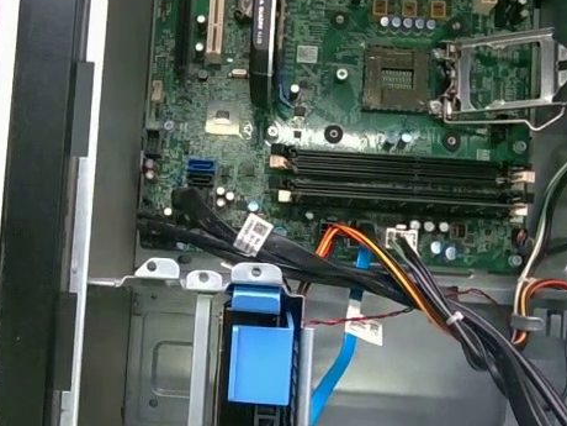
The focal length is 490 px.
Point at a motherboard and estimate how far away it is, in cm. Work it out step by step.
Location: (302, 78)
Edges: (147, 104), (513, 117)
Span in the image = sqrt((513 - 147)**2 + (117 - 104)**2) = 366 px
True span ~ 22.9 cm
Depth = focal length * true span / span in the image = 490 * 22.9 / 366 = 30.7 cm
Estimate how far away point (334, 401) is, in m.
0.322
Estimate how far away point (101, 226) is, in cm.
23.0
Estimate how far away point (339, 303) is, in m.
0.285
